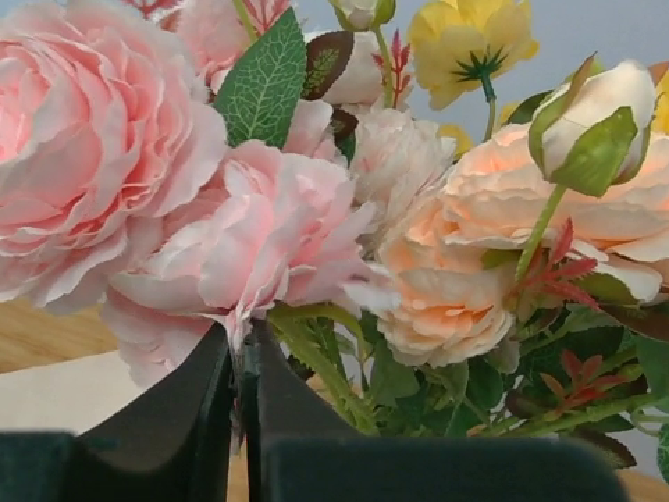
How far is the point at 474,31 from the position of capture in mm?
245

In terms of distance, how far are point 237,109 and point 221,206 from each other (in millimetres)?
53

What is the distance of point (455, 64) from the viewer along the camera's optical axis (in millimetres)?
260

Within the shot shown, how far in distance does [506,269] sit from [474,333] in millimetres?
22

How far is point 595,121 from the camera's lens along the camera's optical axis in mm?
136

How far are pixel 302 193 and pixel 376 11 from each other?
0.430ft

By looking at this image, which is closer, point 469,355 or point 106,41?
point 106,41

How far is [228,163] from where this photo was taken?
0.138 metres

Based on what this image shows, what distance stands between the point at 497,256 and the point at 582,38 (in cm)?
28.3

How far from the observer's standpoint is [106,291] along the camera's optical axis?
0.424 feet

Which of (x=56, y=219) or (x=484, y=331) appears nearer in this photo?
(x=56, y=219)

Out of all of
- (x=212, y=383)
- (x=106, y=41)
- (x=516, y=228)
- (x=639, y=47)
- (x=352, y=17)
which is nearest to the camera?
(x=212, y=383)

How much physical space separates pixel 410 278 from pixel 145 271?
9.8cm

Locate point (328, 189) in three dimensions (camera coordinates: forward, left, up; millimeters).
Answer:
(142, 2, 14)

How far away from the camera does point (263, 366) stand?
4.20 inches

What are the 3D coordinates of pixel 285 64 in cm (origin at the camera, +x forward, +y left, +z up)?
(17.7, 1.5, 5.5)

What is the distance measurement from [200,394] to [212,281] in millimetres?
38

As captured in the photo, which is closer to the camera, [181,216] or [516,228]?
[181,216]

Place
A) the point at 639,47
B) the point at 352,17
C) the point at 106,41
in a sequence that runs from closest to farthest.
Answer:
the point at 106,41 → the point at 352,17 → the point at 639,47

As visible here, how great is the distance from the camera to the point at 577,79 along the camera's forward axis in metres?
0.144

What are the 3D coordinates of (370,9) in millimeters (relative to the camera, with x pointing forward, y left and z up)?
(236, -14, 94)

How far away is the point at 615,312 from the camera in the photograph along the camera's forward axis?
0.179 meters

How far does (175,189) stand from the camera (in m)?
0.126
